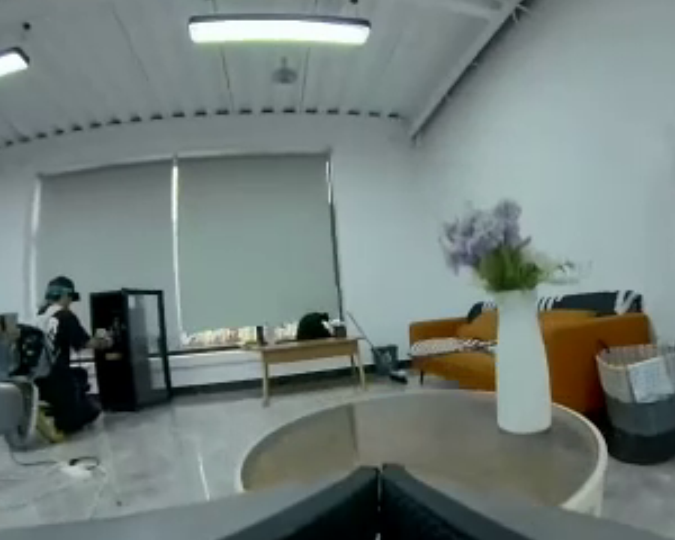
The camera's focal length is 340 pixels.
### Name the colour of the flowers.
Light purple

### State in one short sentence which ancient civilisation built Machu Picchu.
Machu Picchu was built by the Inca civilisation.

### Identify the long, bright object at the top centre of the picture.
A ceiling light

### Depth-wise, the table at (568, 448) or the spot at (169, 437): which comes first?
table at (568, 448)

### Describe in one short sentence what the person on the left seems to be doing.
The person is crouching and reaching toward a black cabinet, perhaps to put something in or take something out.

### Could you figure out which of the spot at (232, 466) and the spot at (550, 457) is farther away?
spot at (232, 466)

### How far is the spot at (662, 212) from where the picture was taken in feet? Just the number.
3.9

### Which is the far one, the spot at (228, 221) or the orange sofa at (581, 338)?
spot at (228, 221)

